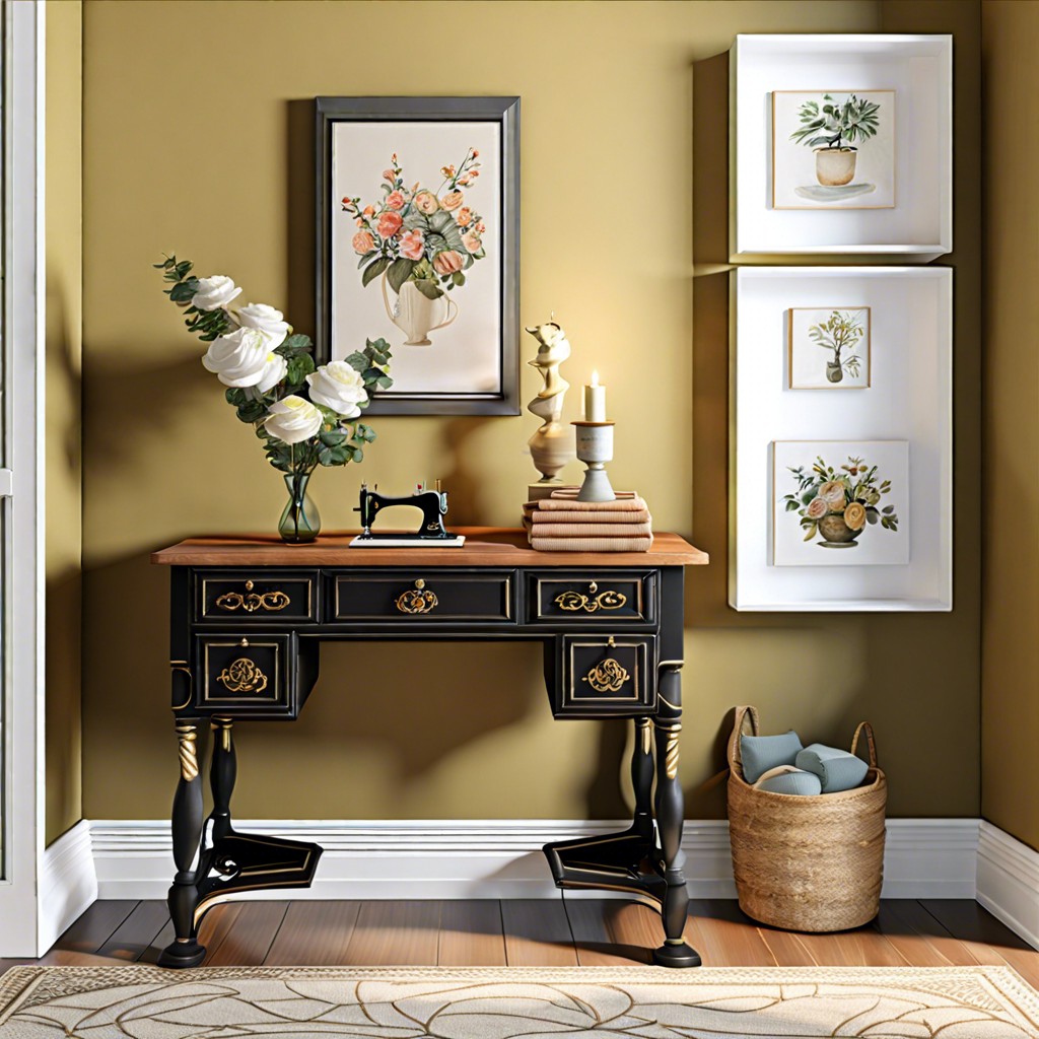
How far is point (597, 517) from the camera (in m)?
2.438
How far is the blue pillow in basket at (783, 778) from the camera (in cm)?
266.6
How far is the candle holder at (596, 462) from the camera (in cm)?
253.5
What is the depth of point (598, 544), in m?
2.434
